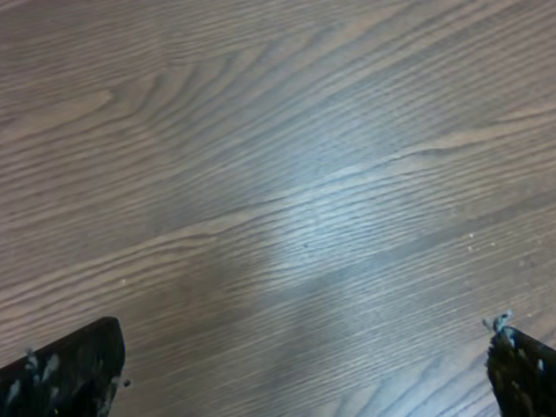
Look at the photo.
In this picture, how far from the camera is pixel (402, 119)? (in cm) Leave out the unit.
30.3
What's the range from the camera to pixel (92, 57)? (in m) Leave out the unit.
0.309
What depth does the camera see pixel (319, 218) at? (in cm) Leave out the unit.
29.5
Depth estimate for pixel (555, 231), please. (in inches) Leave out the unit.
11.6
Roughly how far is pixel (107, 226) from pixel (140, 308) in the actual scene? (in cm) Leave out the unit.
6.7
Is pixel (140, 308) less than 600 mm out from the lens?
Yep
